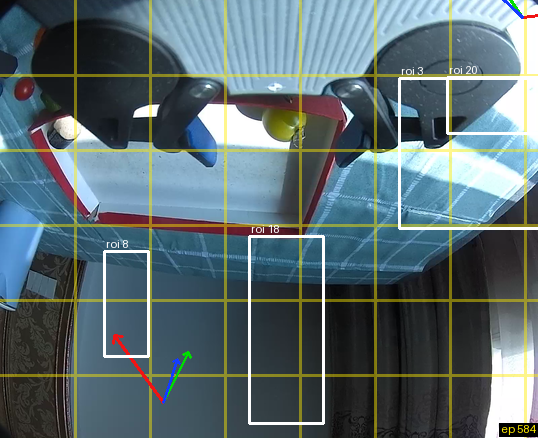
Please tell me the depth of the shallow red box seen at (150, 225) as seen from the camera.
Around 31.8 centimetres.

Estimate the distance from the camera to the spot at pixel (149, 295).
Roughly 100.9 centimetres from the viewpoint.

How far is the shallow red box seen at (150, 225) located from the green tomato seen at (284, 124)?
Just about 24.3 centimetres.

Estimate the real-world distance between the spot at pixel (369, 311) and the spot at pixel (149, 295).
approx 101.4 centimetres

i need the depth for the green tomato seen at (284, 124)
16.9 centimetres.

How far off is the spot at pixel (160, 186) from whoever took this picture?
Roughly 28.6 centimetres from the viewpoint.

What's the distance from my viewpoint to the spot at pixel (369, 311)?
104.8 centimetres or so.

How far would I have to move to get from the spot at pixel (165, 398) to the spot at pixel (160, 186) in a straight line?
Best guess: 102.2 centimetres.

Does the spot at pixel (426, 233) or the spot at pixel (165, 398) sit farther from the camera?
The spot at pixel (165, 398) is further.

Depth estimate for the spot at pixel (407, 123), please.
Maybe 8.2 centimetres.

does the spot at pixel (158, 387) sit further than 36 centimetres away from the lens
yep

